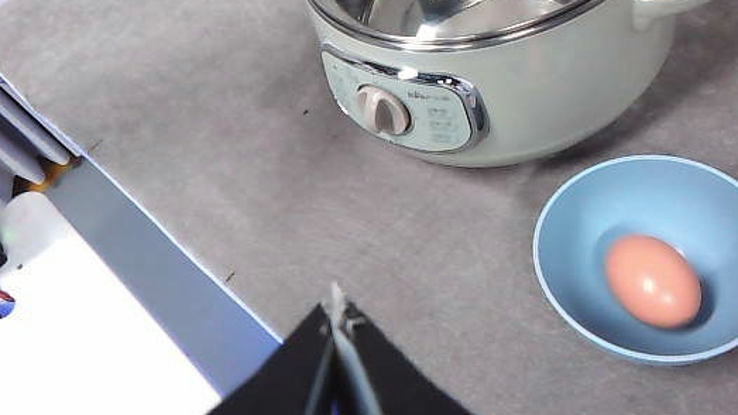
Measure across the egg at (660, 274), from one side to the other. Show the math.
True span ≈ 4.3 cm
Opposite edges: (626, 309), (681, 254)
Apparent span = √((681 - 626)² + (309 - 254)²) = 78 px
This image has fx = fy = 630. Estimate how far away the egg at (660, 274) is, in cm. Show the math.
Depth = focal length · true span / apparent span = 630 · 4.3 / 78 = 34.7 cm
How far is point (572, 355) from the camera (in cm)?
37.4
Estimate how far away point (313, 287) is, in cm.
45.0
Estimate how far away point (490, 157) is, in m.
0.417
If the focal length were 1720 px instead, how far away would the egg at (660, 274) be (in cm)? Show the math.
Depth = focal length · true span / apparent span = 1720 · 4.3 / 78 = 94.8 cm
